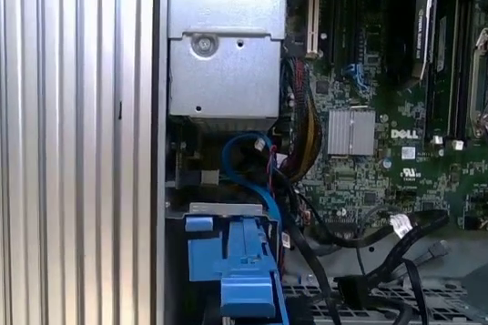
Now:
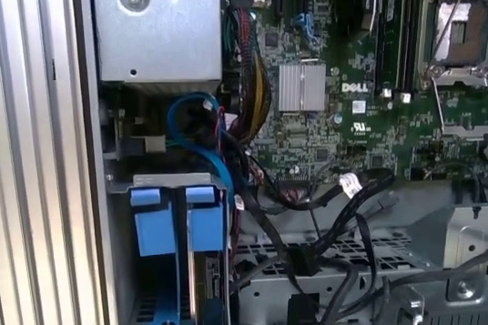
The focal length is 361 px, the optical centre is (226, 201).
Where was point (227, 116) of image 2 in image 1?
[277, 155]
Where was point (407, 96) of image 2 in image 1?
[459, 143]
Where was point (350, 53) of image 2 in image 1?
[400, 101]
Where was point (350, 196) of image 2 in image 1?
[400, 236]
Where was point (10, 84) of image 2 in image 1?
[81, 121]
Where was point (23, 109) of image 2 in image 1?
[90, 144]
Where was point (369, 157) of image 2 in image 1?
[419, 203]
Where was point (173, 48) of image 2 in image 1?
[235, 88]
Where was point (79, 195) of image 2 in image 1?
[131, 225]
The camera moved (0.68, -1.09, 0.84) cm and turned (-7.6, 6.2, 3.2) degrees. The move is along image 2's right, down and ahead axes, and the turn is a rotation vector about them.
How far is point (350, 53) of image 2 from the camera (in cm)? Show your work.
Match in image 1: (400, 101)
Lens distortion: small
Without the rotation = (400, 101) rotated by (7.6, -6.2, -3.2) degrees = (354, 44)
Shift in y = 44 - 53 = -9 px, too small to triangulate
Depth by eye ≈ 33.4 cm
